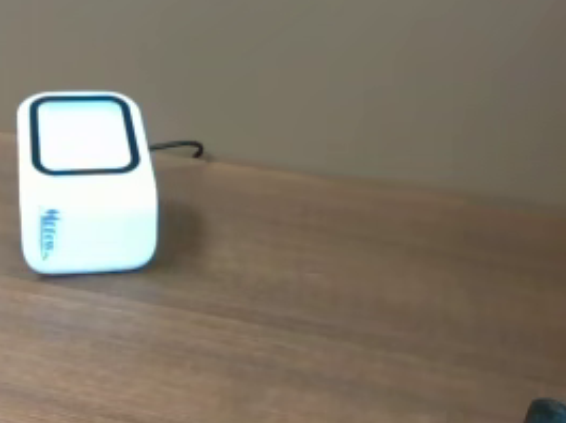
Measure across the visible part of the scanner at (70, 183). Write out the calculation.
True span ~ 8.9 cm
Endpoints: (18, 183), (156, 183)
Span in the image = 156 - 18 = 138 px
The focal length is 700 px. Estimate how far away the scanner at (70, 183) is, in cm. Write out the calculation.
Distance from the camera = focal length * true span / span in the image = 700 * 8.9 / 138 = 45.1 cm
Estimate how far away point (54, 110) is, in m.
0.493
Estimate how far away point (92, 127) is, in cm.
48.7
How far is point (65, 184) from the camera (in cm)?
44.4
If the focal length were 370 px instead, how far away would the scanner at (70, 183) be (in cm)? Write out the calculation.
Distance from the camera = focal length * true span / span in the image = 370 * 8.9 / 138 = 23.9 cm
